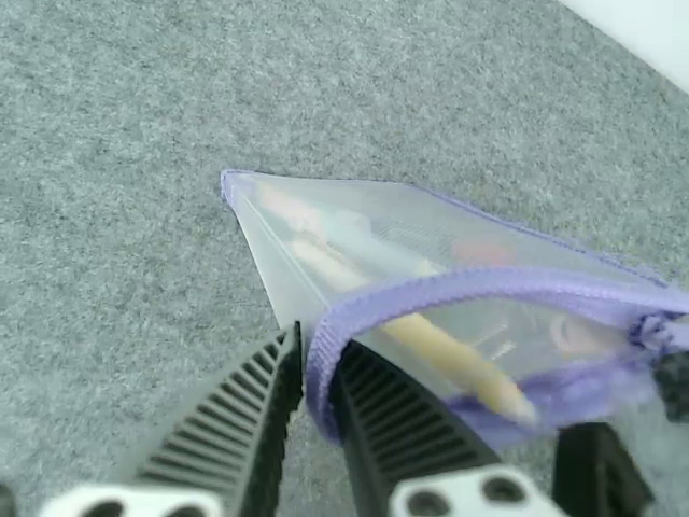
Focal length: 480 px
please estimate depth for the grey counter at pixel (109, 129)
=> 27.9 cm
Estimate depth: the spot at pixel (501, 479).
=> 7.7 cm
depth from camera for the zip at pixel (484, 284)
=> 11.6 cm
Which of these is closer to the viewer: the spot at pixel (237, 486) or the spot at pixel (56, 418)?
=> the spot at pixel (237, 486)
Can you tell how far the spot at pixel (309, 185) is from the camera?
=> 30.3 cm
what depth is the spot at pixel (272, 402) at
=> 10.3 cm
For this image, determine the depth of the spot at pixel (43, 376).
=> 25.2 cm
